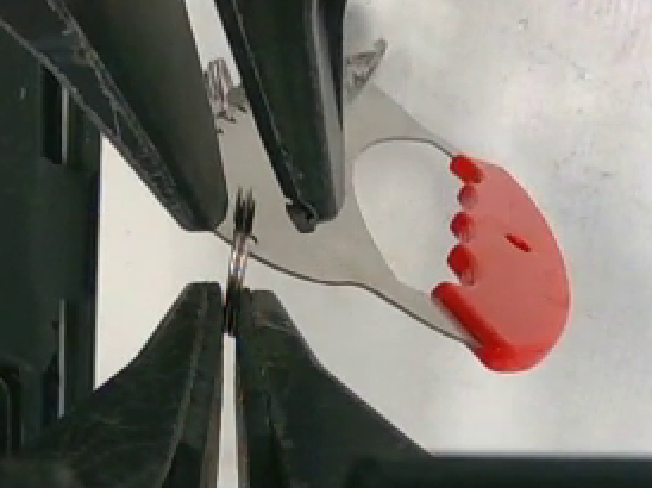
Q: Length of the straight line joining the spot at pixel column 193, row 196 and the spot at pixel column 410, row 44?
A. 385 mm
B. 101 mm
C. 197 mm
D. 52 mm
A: C
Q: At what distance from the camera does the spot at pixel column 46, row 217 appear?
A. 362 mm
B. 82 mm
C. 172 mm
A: A
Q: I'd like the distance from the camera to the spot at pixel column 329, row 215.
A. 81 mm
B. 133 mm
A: B
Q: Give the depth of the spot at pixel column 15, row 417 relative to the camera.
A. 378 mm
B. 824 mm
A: A
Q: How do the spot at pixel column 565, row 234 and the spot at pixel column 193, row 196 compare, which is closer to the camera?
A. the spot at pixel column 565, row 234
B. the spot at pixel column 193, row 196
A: B
